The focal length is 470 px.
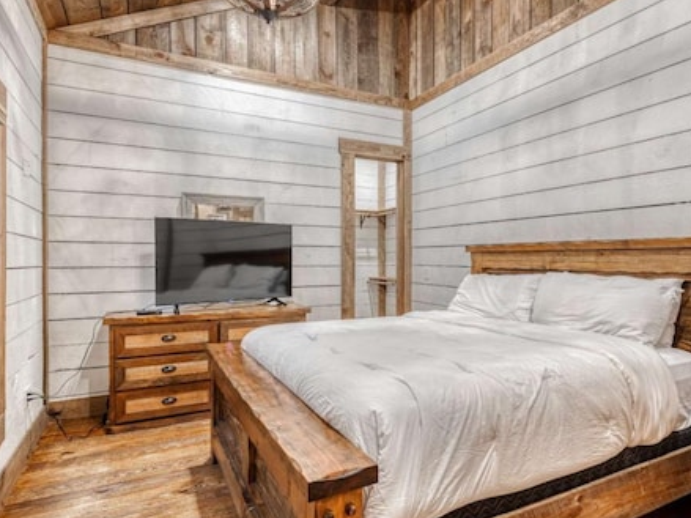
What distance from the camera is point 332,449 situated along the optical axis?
1199mm

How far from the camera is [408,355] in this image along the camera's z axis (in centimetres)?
171

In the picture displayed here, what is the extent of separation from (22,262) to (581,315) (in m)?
3.08

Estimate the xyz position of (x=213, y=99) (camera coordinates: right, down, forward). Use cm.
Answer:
(-104, -127, 397)

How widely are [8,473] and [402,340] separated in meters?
1.95

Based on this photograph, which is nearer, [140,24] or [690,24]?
[690,24]

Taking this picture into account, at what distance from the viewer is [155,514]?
2120 millimetres

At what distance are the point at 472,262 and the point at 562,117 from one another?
122 centimetres

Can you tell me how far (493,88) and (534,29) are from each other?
51 cm

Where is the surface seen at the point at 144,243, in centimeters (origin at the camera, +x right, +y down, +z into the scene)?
(-150, -11, 373)

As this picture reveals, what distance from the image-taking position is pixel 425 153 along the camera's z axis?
446cm

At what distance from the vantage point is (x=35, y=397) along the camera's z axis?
9.98ft

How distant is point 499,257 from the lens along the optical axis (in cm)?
331

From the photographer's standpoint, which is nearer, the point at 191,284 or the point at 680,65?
the point at 680,65

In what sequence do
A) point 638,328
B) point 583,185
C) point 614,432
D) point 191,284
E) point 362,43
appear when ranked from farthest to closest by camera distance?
1. point 362,43
2. point 191,284
3. point 583,185
4. point 638,328
5. point 614,432

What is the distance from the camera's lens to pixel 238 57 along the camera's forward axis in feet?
13.4

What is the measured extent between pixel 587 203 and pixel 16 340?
3.31 meters

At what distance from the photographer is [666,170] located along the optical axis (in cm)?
232

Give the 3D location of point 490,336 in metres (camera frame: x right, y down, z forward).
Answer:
(0.69, 0.37, 2.15)

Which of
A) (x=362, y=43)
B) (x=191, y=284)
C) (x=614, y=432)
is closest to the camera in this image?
(x=614, y=432)

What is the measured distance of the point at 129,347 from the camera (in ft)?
10.4

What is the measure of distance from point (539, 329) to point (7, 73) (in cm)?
290

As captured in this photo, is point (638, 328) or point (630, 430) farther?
point (638, 328)
